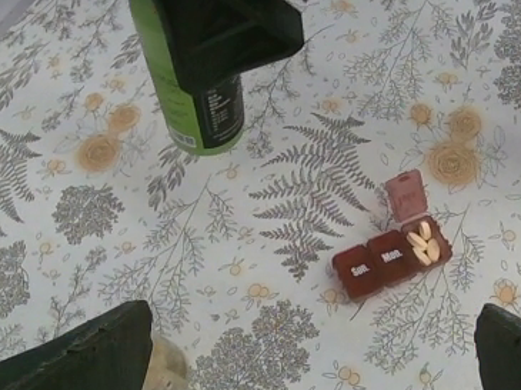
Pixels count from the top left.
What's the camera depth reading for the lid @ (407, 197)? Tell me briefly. The camera depth at the lid @ (407, 197) is 419 millimetres.
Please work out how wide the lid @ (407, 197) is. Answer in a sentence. The physical width of the lid @ (407, 197) comes out to 28 millimetres.
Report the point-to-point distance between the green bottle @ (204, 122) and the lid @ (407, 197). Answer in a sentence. The distance from the green bottle @ (204, 122) to the lid @ (407, 197) is 169 millimetres.
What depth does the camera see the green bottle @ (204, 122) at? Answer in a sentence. Along the camera's viewing axis, the green bottle @ (204, 122) is 320 millimetres out.
